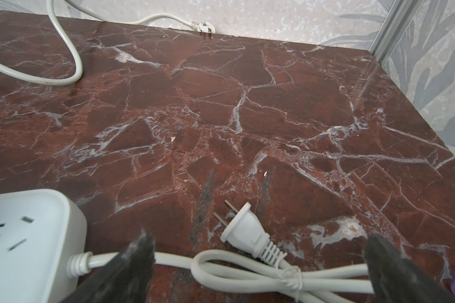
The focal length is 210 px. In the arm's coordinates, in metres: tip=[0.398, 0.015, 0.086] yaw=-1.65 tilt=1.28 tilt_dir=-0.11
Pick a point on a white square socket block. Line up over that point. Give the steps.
White square socket block: at (26, 232)
Going straight down, the gripper lands at: (242, 279)
Gap right in the image ≈ -0.135 m
Gap up in the image ≈ 0.017 m
Image right, in the arm's axes = (cos(yaw), sin(yaw)) = (cos(-1.65), sin(-1.65)) = (-0.079, -0.997)
Image up, in the arm's axes = (-sin(yaw), cos(yaw)) = (0.997, -0.079)
Move = gap right · image right + gap up · image up = -0.135 · (-0.079, -0.997) + 0.017 · (0.997, -0.079) = (0.028, 0.133) m
New position = tip + move = (0.398, 0.015) + (0.028, 0.133) = (0.426, 0.148) m
Distance to move = √(0.028² + 0.133²) = 0.136 m
Lined up to begin with (within 0.02 m)? 0.136 ≥ 0.02, so no
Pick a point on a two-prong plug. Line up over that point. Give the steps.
Two-prong plug: at (244, 233)
Going straight down, the gripper lands at: (242, 279)
Gap right in the image ≈ 0.001 m
Gap up in the image ≈ 0.027 m
Image right, in the arm's axes = (cos(yaw), sin(yaw)) = (cos(-1.65), sin(-1.65)) = (-0.079, -0.997)
Image up, in the arm's axes = (-sin(yaw), cos(yaw)) = (0.997, -0.079)
Move = gap right · image right + gap up · image up = 0.001 · (-0.079, -0.997) + 0.027 · (0.997, -0.079) = (0.027, -0.003) m
New position = tip + move = (0.398, 0.015) + (0.027, -0.003) = (0.425, 0.012) m
Distance to move = √(0.027² + (-0.003)²) = 0.027 m
Lined up to begin with (within 0.02 m)? 0.027 ≥ 0.02, so no
